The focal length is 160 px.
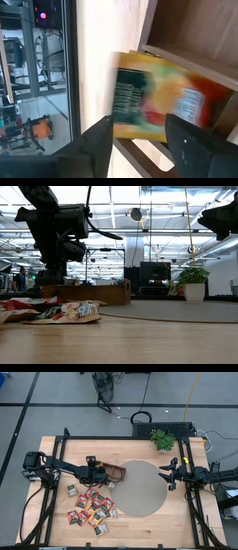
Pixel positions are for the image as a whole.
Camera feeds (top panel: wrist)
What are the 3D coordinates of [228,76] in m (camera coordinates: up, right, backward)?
(0.006, 0.055, -0.079)

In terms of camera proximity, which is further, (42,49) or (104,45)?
(42,49)

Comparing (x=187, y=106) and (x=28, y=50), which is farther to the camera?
(x=28, y=50)

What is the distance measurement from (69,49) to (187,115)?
10.17 inches

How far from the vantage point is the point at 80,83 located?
32.5cm

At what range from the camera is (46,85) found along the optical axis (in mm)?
2607

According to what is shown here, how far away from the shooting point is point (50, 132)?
3.98 meters

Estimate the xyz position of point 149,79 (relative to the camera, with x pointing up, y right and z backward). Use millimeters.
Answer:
(6, 20, -106)

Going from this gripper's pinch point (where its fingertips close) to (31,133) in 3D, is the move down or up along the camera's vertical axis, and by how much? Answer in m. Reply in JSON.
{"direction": "down", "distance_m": 1.065}

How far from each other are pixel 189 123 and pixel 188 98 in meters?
0.03

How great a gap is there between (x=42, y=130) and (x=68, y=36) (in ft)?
13.64

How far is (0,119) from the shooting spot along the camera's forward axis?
3.46m

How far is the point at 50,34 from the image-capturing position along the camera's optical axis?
2.32m

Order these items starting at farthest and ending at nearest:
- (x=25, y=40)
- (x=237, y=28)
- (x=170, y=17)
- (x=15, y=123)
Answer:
(x=15, y=123) → (x=25, y=40) → (x=170, y=17) → (x=237, y=28)

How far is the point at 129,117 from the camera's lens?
0.368 feet

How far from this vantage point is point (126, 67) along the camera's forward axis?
0.343ft

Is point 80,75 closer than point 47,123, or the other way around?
point 80,75

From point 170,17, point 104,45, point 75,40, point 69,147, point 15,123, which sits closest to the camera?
point 69,147

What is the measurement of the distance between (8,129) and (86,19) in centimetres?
425.1

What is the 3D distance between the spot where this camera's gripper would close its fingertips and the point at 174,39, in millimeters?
82

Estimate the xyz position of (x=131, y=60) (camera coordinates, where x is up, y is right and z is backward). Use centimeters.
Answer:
(1.8, 0.8, -10.4)

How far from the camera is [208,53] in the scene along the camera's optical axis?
124mm

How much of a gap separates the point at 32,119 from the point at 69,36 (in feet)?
13.35

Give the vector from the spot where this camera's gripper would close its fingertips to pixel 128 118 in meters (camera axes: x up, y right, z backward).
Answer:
(-0.001, -0.006, -0.003)

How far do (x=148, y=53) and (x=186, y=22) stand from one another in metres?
0.05

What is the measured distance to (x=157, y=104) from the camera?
4.31 inches

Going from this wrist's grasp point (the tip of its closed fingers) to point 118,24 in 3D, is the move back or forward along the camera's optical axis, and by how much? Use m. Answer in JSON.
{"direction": "forward", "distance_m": 0.096}
